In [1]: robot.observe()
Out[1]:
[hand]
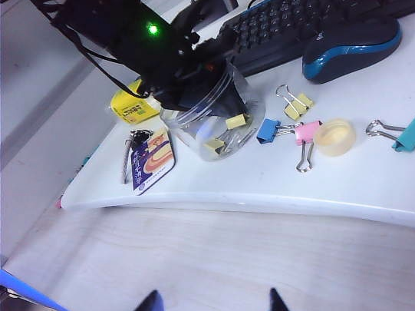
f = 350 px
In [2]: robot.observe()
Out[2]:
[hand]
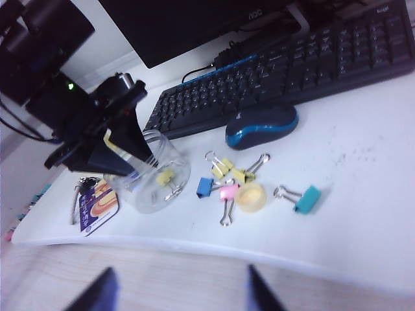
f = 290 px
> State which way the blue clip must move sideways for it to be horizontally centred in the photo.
left
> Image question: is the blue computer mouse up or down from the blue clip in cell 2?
up
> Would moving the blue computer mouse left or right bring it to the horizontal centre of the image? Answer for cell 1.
left
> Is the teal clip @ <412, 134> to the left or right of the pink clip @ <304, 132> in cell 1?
right
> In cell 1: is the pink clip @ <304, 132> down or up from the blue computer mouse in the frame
down
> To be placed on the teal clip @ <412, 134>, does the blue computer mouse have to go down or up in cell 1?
down
